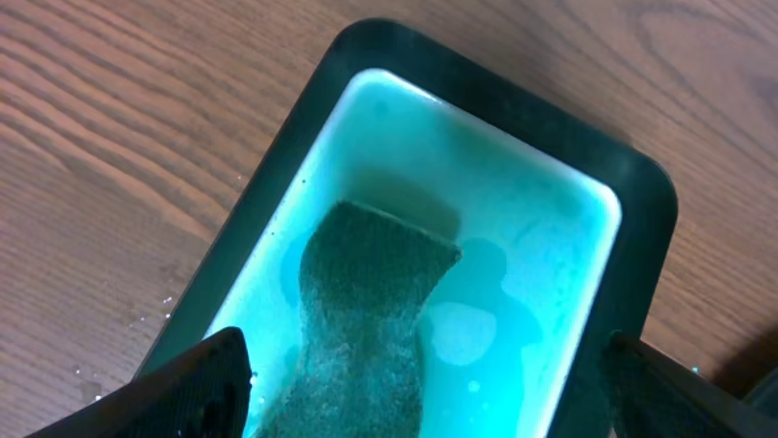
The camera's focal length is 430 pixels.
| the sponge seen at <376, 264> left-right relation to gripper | left |
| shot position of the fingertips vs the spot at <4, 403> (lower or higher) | higher |
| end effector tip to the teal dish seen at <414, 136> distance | 15.1 cm |
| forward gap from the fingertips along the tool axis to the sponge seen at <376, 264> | 8.4 cm |
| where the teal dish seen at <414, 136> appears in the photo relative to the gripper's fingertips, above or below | above |
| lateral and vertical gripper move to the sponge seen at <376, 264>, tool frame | 2.1 cm left, 3.4 cm down |
